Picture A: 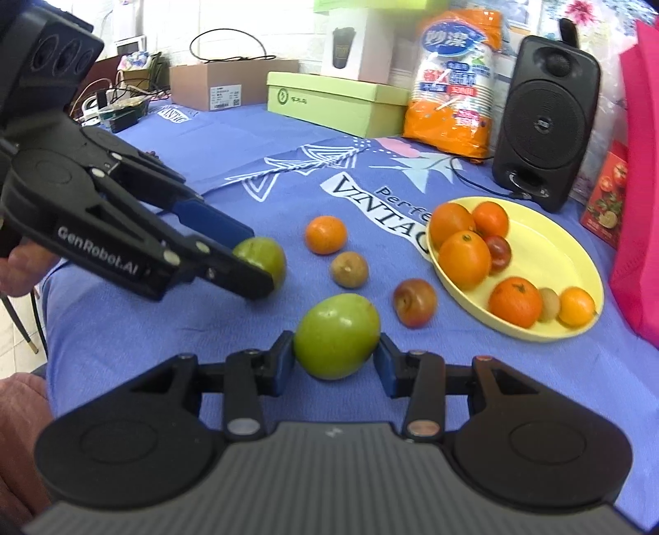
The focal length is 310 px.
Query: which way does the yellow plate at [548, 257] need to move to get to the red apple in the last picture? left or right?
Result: Left
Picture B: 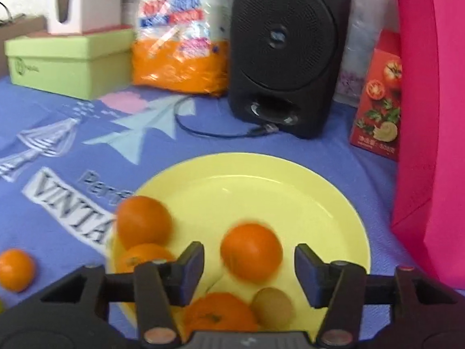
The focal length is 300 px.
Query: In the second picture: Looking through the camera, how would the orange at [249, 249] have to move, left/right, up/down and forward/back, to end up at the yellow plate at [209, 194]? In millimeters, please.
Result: 34 millimetres left, then 30 millimetres up, then 68 millimetres forward
